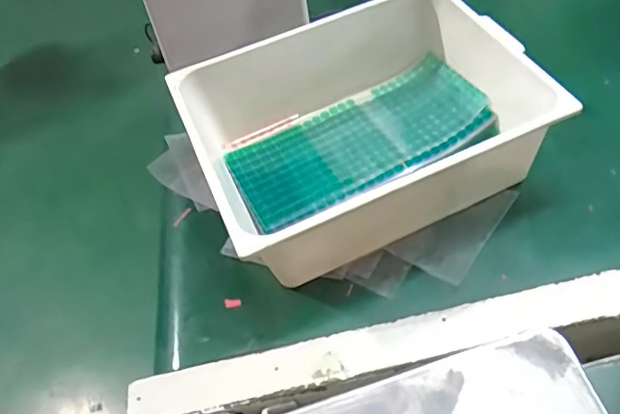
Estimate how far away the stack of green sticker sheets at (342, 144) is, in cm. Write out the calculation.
Opposite edges: (241, 199), (480, 90)
True size ≈ 32.3 cm
Apparent size = √((480 − 241)² + (199 − 90)²) = 263 px
Focal length ≈ 540 px
Distance from the camera = focal length × true size / apparent size = 540 × 32.3 / 263 = 66.3 cm
